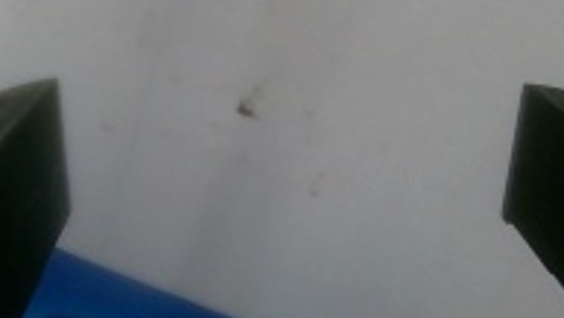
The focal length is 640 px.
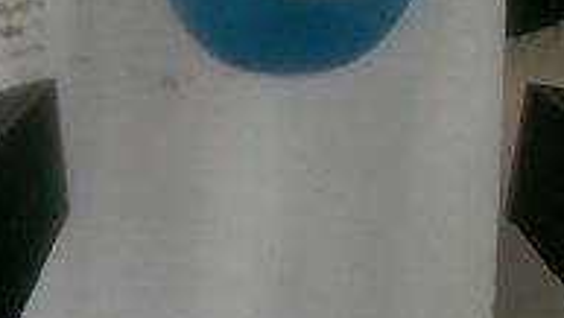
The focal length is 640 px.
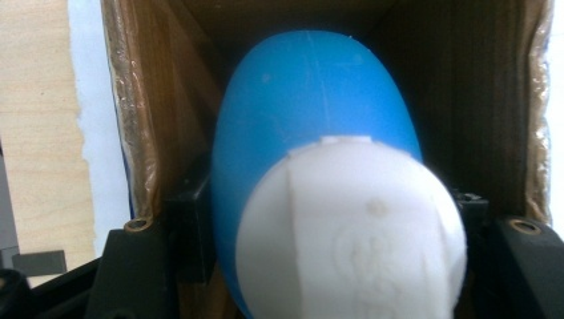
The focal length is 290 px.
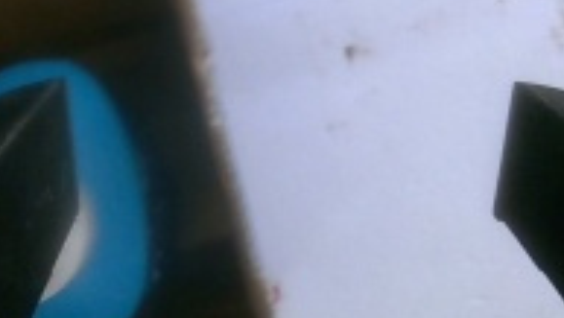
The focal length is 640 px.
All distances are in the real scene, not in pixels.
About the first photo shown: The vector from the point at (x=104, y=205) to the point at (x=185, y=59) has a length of 0.07 meters.
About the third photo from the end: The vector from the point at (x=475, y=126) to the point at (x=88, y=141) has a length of 0.19 meters.
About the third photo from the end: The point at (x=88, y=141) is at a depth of 0.30 meters.
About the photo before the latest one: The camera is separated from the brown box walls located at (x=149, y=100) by 0.08 meters.
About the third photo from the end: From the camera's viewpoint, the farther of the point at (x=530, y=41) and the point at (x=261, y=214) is the point at (x=530, y=41).
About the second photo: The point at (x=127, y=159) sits 0.31 meters from the camera.
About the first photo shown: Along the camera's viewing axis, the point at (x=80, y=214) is 0.26 meters out.
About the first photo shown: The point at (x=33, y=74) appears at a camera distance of 0.25 meters.
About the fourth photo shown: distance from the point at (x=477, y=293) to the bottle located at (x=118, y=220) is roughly 0.23 meters
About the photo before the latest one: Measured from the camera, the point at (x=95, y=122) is 0.24 meters away.
